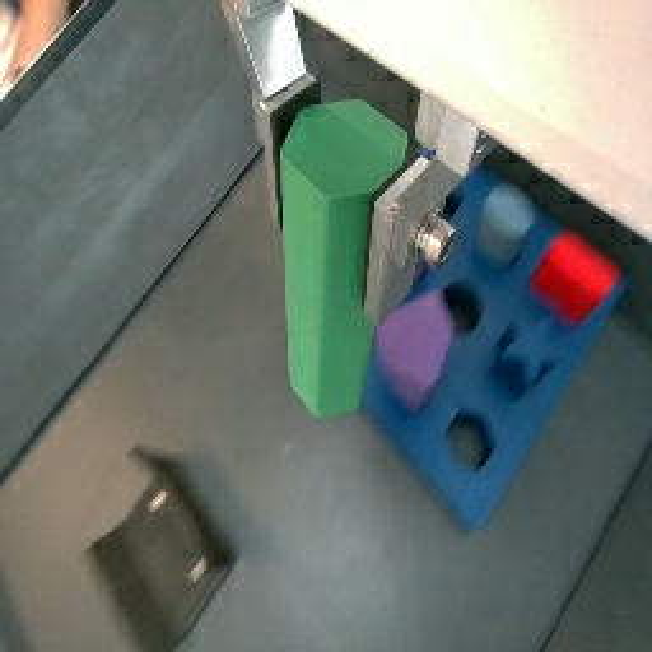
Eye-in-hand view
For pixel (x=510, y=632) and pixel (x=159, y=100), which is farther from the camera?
Pixel (x=159, y=100)
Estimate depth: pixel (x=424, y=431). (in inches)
14.7 in
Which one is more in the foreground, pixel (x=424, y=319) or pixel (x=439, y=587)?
Pixel (x=424, y=319)
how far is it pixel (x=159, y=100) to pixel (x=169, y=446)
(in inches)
12.6 in
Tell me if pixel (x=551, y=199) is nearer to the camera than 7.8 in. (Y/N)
N
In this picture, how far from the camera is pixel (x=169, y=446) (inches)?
18.4 in
